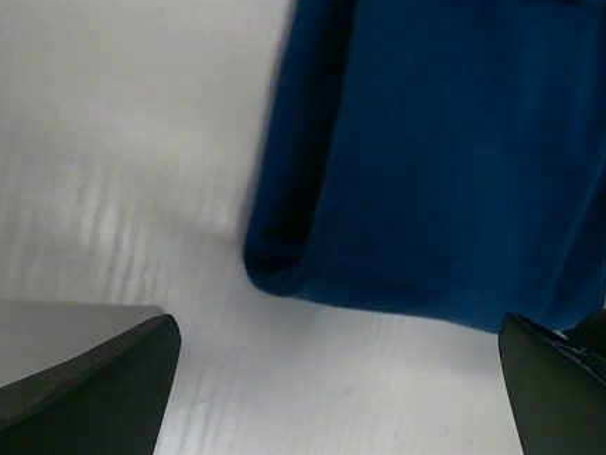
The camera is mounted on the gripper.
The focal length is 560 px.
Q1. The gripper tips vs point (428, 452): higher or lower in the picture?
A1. higher

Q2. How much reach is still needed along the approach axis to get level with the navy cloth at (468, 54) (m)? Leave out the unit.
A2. 0.076

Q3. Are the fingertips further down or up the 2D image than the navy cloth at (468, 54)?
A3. down

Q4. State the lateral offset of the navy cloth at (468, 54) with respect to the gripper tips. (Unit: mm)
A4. right 41

